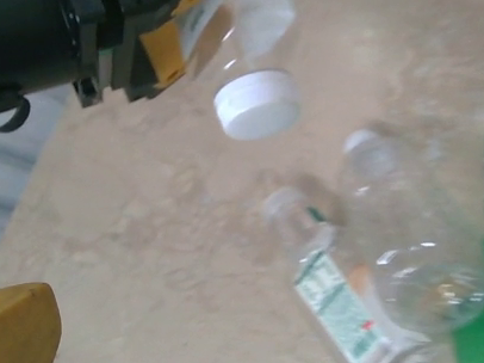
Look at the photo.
camera depth of the white cap seen at (255, 105): 20.0 cm
the white cap seen at (255, 105) physical width: 3.8 cm
